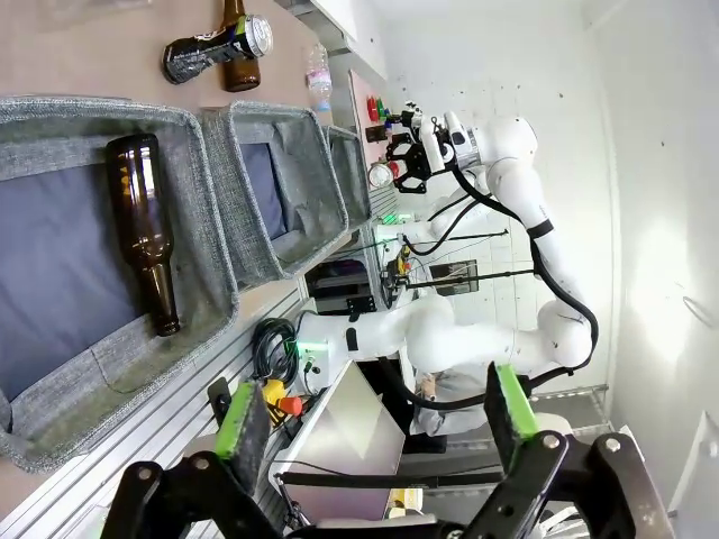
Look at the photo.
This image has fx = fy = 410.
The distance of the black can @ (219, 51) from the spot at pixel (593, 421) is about 4329 millimetres.
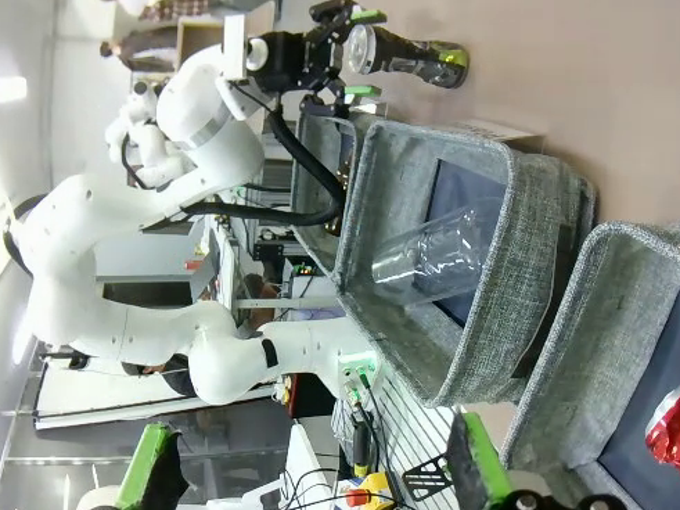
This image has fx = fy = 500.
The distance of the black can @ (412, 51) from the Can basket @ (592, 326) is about 345 millimetres.
